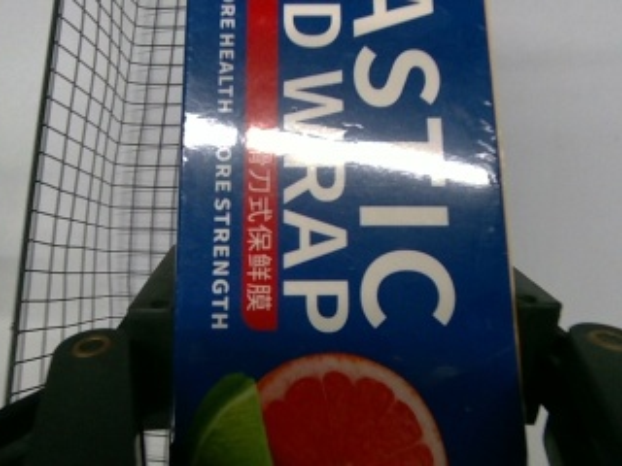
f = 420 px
Work out how far point (x=317, y=99) is from the camera's viewpoint. (in centimetres)
Answer: 6.8
Straight-line distance, point (x=444, y=366) to point (x=300, y=447)? (in centimetres)
Answer: 2.4
Measure the straight-line distance from point (x=317, y=99) to point (x=554, y=119). (in centimetres)
Answer: 21.3
How far from the camera would you say point (x=300, y=447) is? (in centimetres)
Answer: 6.1
Please compare point (x=444, y=366) and point (x=554, y=119) and say which is nearer to the camera.
Answer: point (x=444, y=366)
Give the depth of point (x=378, y=96) relative to the camera. (in centimetres)
Answer: 6.9
